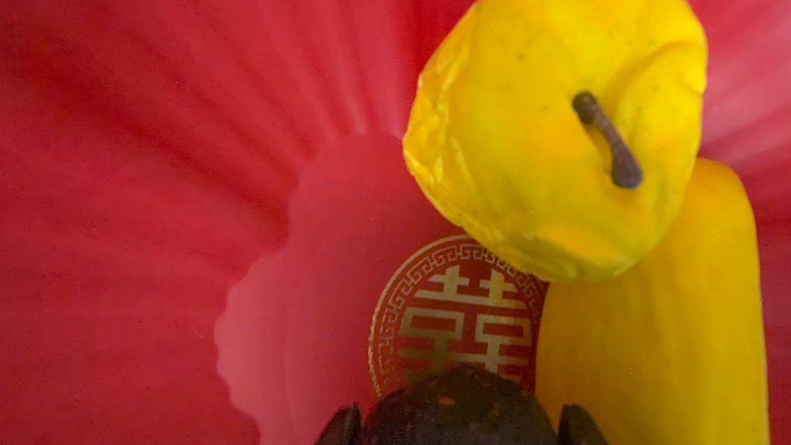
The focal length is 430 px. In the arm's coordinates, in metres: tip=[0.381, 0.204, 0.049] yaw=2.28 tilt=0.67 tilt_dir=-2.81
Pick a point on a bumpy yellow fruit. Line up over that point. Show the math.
Bumpy yellow fruit: pixel (580, 25)
Spot straight below the gripper: (449, 426)
Gap right in the image: about 0.016 m
Gap up in the image: about 0.074 m
Image right, in the arm's axes = (cos(yaw), sin(yaw)) = (cos(2.28), sin(2.28)) = (-0.651, 0.759)
Image up, in the arm's axes = (-sin(yaw), cos(yaw)) = (-0.759, -0.651)
Move = gap right * image right + gap up * image up = 0.016 * (-0.651, 0.759) + 0.074 * (-0.759, -0.651) = (-0.067, -0.036) m
Target = tip + move = (0.381, 0.204) + (-0.067, -0.036) = (0.314, 0.168) m
Distance to move = sqrt((-0.067)^2 + (-0.036)^2) = 0.076 m
Already lined up (within 0.02 m)? 0.076 >= 0.02, so no
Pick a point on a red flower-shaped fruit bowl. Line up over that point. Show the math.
Red flower-shaped fruit bowl: pixel (139, 211)
Spot straight below the gripper: (449, 426)
Gap right in the image: about -0.066 m
Gap up in the image: about 0.045 m
Image right, in the arm's axes = (cos(yaw), sin(yaw)) = (cos(2.28), sin(2.28)) = (-0.651, 0.759)
Image up, in the arm's axes = (-sin(yaw), cos(yaw)) = (-0.759, -0.651)
Move = gap right * image right + gap up * image up = -0.066 * (-0.651, 0.759) + 0.045 * (-0.759, -0.651) = (0.009, -0.079) m
Target = tip + move = (0.381, 0.204) + (0.009, -0.079) = (0.390, 0.125) m
Distance to move = sqrt(0.009^2 + (-0.079)^2) = 0.080 m
Already lined up (within 0.02 m)? 0.080 >= 0.02, so no
